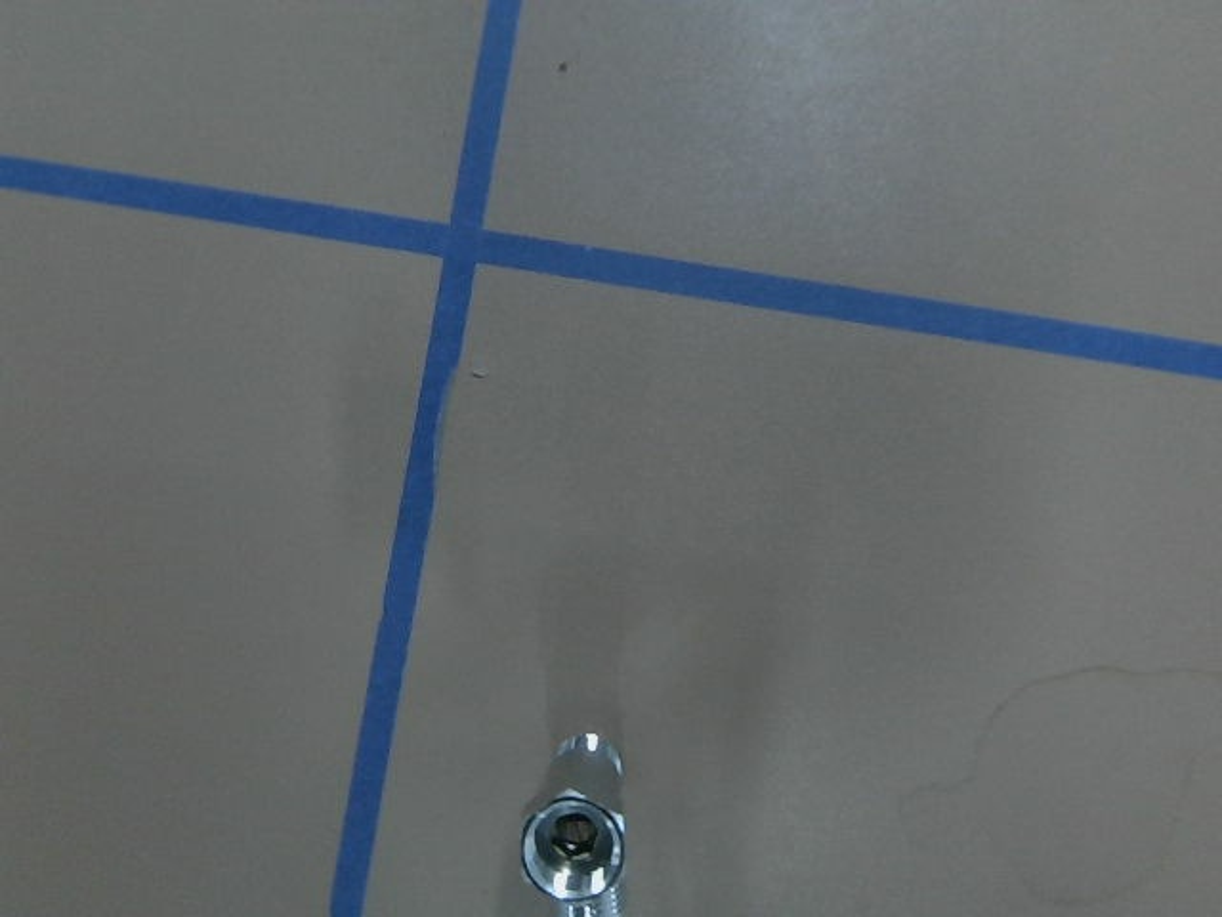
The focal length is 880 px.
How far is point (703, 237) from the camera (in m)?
0.253
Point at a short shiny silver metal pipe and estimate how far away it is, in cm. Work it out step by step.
Location: (575, 830)
Endpoints: (526, 825), (623, 825)
Apparent size = 623 − 526 = 97 px
True size ≈ 2.2 cm
Distance from the camera = focal length × true size / apparent size = 880 × 2.2 / 97 = 20.0 cm
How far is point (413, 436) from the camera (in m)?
0.256
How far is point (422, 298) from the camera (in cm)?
25.6
